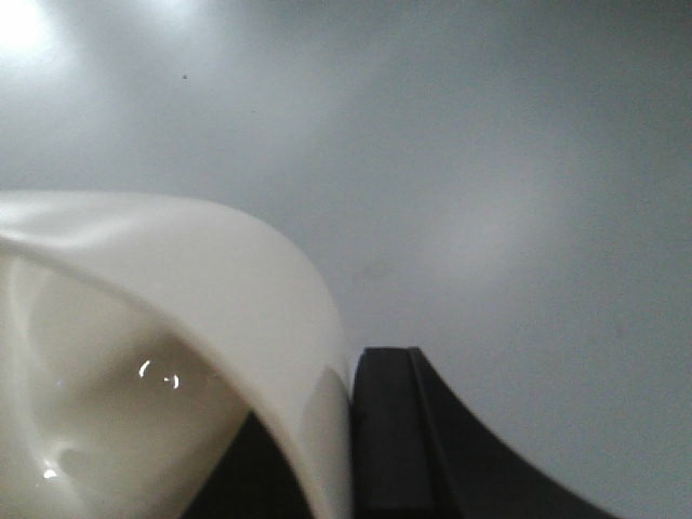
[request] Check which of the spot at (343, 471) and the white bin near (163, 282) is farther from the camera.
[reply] The white bin near (163, 282)
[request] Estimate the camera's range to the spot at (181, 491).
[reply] 14.7 cm
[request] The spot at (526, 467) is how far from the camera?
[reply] 8.1 cm
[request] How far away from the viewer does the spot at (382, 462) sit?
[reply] 8.5 cm
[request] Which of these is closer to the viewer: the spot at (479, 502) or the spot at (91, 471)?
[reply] The spot at (479, 502)
